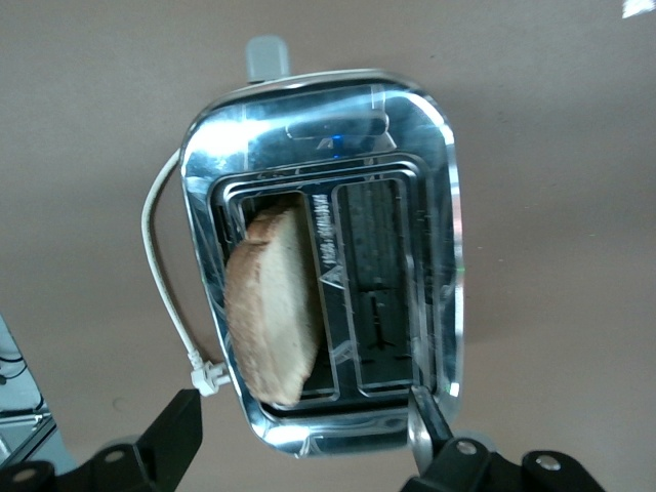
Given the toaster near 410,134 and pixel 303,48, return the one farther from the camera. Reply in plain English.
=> Pixel 303,48 is farther.
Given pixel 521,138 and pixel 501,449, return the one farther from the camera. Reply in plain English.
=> Pixel 501,449 is farther.
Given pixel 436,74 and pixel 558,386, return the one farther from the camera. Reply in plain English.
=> Pixel 558,386 is farther.
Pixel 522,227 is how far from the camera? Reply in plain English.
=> Roughly 405 millimeters.
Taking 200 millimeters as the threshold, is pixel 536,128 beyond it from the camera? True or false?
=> True
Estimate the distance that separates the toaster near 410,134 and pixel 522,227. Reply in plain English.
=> About 261 millimeters.
